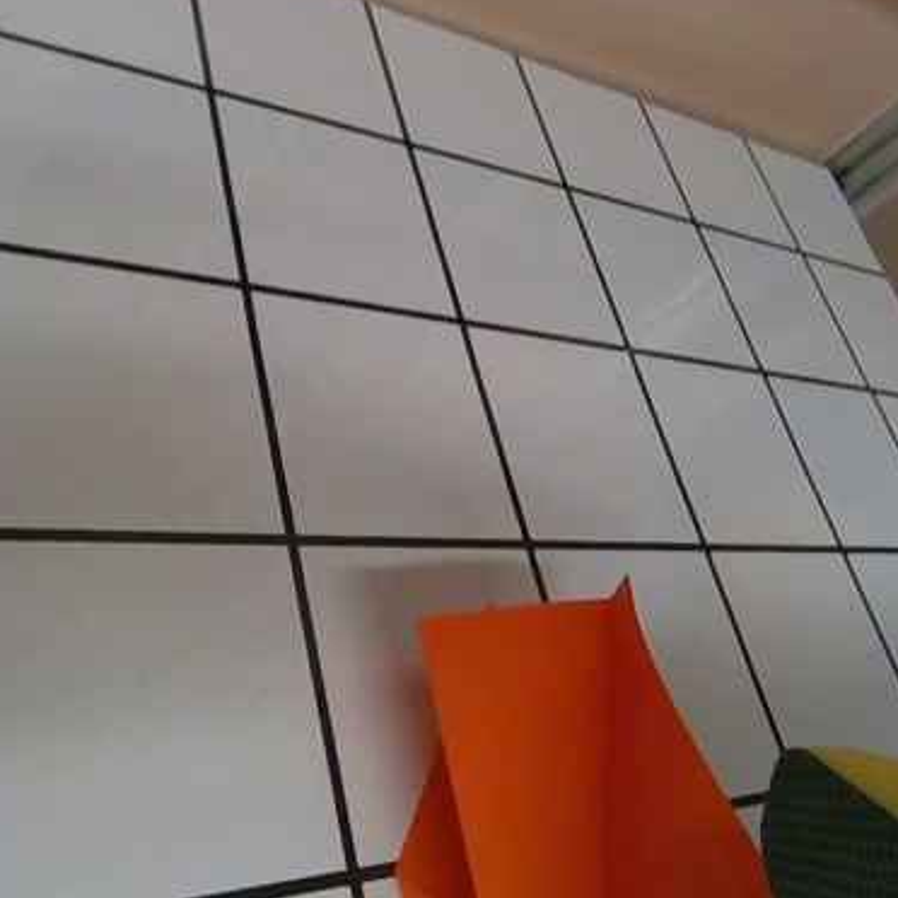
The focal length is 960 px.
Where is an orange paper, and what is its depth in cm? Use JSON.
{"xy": [575, 824], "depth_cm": 25.4}
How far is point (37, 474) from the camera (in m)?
0.274
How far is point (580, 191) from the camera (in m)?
0.496
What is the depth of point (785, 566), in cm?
42.6
